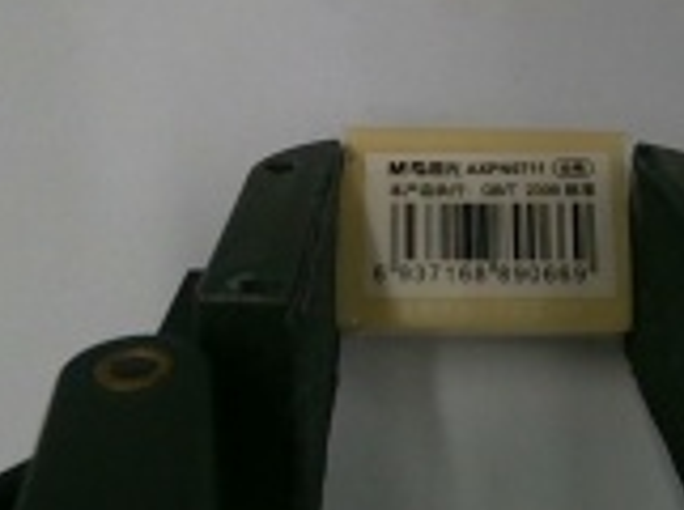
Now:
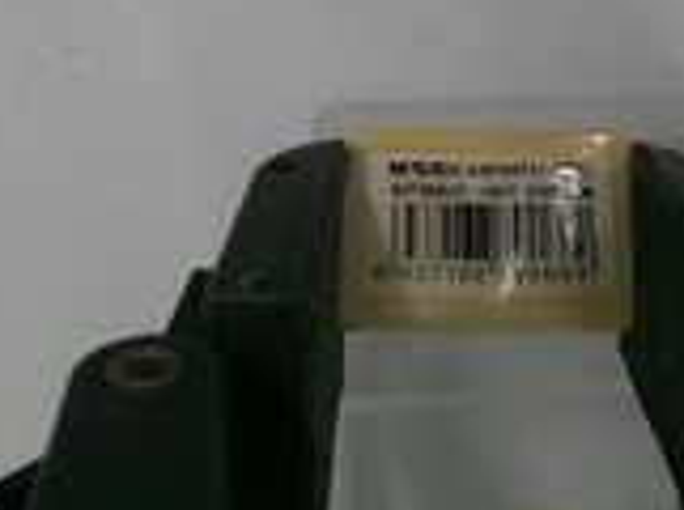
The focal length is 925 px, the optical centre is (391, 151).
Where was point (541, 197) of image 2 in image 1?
moved
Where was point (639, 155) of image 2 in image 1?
on the gripper
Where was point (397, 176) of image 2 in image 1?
moved
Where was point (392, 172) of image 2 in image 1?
moved
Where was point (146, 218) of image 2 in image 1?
out of view
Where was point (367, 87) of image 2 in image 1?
out of view
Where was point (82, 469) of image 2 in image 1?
on the gripper
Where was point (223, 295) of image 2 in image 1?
on the gripper
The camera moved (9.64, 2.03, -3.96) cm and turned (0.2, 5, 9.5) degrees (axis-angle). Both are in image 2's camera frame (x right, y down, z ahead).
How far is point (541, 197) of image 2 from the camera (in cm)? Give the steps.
In image 1: it moved, so can't triangulate
Depth ≈ 8.7 cm
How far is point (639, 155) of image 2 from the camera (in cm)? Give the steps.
In image 1: it moves with the camera, so can't triangulate
Depth ≈ 8.7 cm
